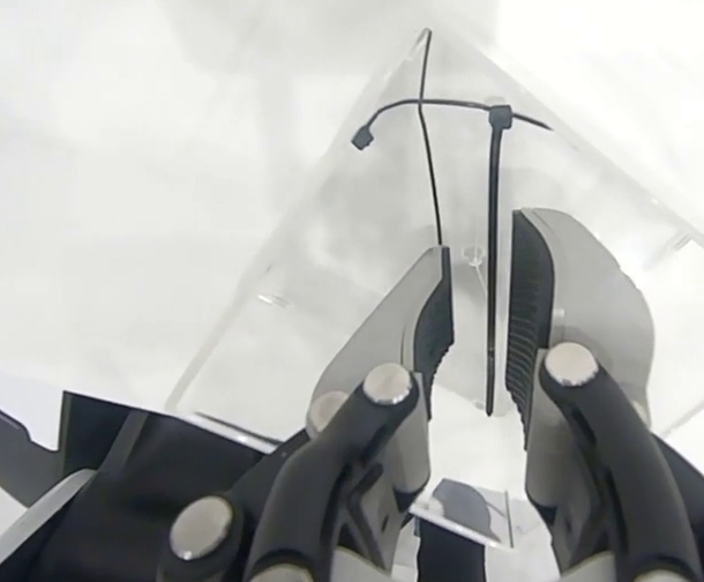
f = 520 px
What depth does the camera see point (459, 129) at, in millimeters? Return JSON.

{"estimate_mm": 119}

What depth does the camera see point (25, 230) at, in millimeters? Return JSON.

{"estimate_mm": 156}

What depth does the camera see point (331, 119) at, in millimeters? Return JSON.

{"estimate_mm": 123}

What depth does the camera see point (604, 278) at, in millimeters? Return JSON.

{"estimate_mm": 89}

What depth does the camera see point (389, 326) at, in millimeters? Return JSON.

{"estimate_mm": 102}

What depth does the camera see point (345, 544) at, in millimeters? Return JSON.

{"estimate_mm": 75}

